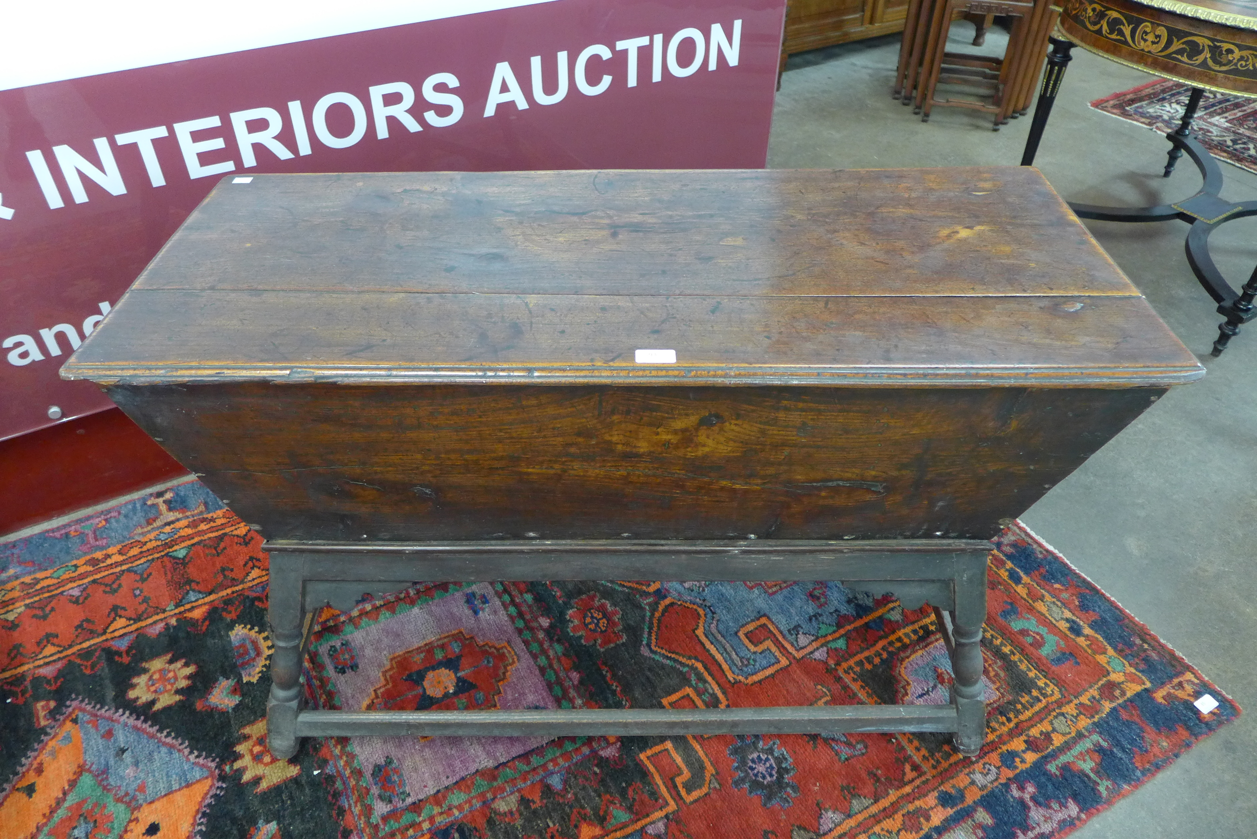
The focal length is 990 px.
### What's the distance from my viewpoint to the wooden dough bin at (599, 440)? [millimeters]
About 1081 millimeters

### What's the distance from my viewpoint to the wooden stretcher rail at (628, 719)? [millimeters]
About 1300 millimeters

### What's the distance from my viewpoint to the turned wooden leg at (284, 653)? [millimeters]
About 1281 millimeters

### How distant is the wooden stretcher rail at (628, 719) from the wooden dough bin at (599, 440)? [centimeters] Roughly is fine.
About 43 centimeters

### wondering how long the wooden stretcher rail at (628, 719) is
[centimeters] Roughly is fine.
About 86 centimeters

